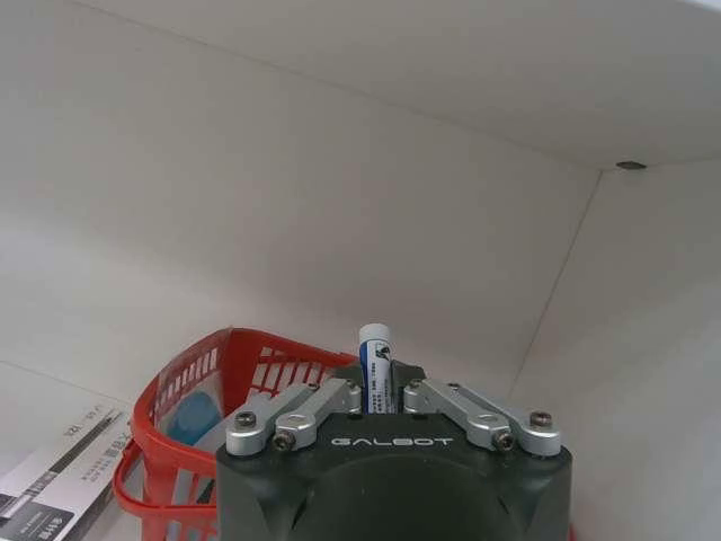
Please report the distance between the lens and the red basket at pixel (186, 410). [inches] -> About 11.9 inches.
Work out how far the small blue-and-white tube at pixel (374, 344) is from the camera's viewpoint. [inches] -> About 8.6 inches.
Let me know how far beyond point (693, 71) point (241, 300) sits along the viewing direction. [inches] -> About 9.3 inches.
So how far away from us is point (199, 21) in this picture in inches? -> About 11.4 inches.
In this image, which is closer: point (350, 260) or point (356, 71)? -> Point (356, 71).
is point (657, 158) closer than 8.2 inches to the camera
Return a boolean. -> False
